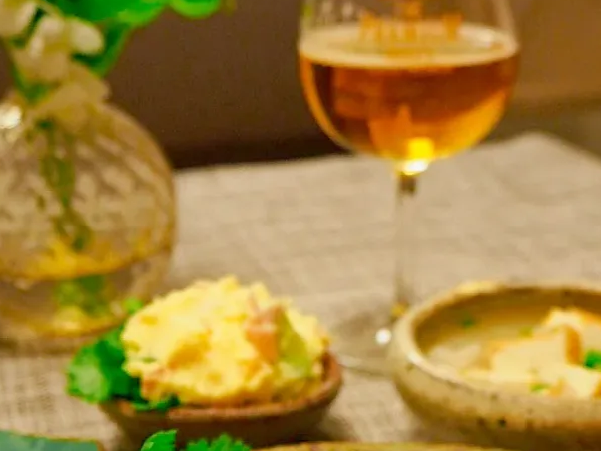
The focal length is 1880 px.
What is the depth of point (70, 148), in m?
0.69
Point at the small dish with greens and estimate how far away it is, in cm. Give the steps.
Location: (211, 365)
Endpoints: (70, 368), (337, 365)
Size in the image = sqrt((337 - 70)**2 + (368 - 365)**2) = 267 px
Real size ~ 8.5 cm
Distance = focal length * real size / size in the image = 1880 * 8.5 / 267 = 59.9 cm
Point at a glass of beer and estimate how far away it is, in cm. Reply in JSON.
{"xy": [405, 37], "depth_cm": 66.4}
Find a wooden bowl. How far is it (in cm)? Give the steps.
Location: (234, 417)
Endpoints: (119, 426), (337, 394)
Size in the image = sqrt((337 - 119)**2 + (426 - 394)**2) = 220 px
Real size ~ 6.9 cm
Distance = focal length * real size / size in the image = 1880 * 6.9 / 220 = 59.0 cm
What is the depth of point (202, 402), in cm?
58.9
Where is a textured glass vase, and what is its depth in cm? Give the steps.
Location: (58, 213)
Endpoints: (38, 103), (78, 336)
Size in the image = sqrt((78 - 38)**2 + (336 - 103)**2) = 236 px
Real size ~ 8.7 cm
Distance = focal length * real size / size in the image = 1880 * 8.7 / 236 = 69.3 cm
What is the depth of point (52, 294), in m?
0.69
